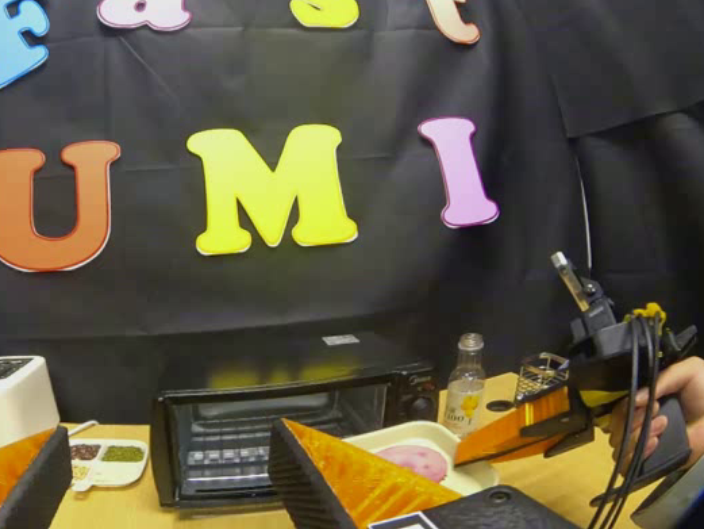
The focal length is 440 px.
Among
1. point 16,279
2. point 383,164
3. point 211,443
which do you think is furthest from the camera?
point 383,164

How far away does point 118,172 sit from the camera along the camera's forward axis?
2.422 feet

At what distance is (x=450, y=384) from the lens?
0.619m

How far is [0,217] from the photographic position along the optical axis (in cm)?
63.4

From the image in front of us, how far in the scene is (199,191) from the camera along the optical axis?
0.802m

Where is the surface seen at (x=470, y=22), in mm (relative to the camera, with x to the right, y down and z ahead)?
(412, -719, 1011)

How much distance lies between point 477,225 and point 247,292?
0.561m

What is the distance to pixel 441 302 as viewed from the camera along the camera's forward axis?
97.6 cm

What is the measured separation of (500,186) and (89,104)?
3.158ft

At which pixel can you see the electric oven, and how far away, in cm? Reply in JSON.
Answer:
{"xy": [288, 406], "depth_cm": 62.3}

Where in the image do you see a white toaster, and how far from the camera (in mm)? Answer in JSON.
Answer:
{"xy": [0, 403], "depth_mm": 417}

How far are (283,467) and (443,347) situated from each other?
887 mm

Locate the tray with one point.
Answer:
(383, 443)

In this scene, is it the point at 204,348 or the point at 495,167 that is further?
the point at 495,167

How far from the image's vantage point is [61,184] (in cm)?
69.1

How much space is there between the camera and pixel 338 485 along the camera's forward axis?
105 mm

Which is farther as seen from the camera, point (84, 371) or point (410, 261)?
point (410, 261)

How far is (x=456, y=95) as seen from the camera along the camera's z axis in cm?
99.6

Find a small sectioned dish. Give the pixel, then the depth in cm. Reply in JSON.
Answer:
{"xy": [106, 460], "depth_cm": 49.1}

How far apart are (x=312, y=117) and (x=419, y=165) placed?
269mm

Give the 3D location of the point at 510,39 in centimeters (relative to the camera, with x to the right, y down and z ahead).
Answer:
(52.1, -66.2, 101.4)
